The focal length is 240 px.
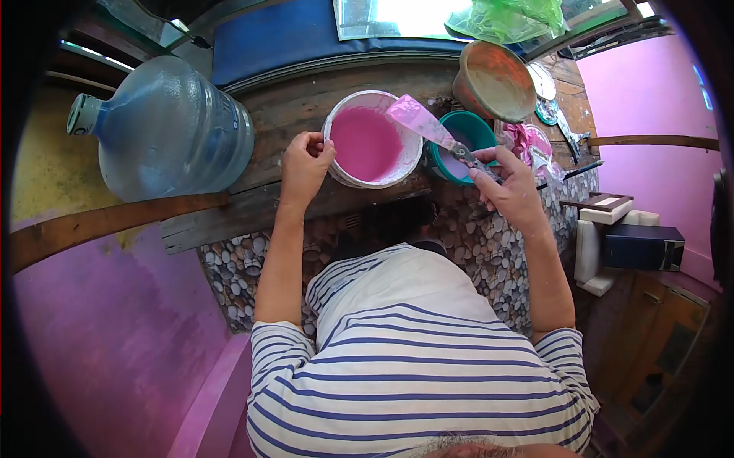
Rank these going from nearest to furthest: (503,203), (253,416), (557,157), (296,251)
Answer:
(253,416) < (503,203) < (296,251) < (557,157)

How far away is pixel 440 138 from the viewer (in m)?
0.306

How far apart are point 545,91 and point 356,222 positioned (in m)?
1.140

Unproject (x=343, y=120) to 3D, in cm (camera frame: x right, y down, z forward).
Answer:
(-7.3, -27.3, 54.9)

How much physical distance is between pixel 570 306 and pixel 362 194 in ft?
1.750

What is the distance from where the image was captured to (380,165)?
0.558 metres

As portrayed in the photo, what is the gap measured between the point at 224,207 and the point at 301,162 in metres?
0.400

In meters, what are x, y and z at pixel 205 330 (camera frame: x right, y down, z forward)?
(-1.092, 0.670, 1.144)

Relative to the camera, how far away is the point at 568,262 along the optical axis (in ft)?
5.382

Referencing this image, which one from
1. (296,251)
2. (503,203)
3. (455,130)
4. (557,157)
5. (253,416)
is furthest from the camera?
(557,157)

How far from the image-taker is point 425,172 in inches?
23.85

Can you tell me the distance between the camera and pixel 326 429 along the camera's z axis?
0.491 feet

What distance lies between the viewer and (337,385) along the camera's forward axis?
7.65 inches

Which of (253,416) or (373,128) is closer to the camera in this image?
(253,416)

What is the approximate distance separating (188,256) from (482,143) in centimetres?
173.4

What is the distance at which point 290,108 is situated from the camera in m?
0.551

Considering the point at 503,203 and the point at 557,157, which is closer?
the point at 503,203

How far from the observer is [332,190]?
0.599 m

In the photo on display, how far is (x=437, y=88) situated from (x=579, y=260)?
167.9cm

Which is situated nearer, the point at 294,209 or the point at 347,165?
the point at 294,209

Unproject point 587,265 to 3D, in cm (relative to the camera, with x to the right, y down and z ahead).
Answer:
(162.0, 28.1, 119.2)

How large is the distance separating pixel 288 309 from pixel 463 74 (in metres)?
0.623

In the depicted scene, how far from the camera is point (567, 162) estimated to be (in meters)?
0.681
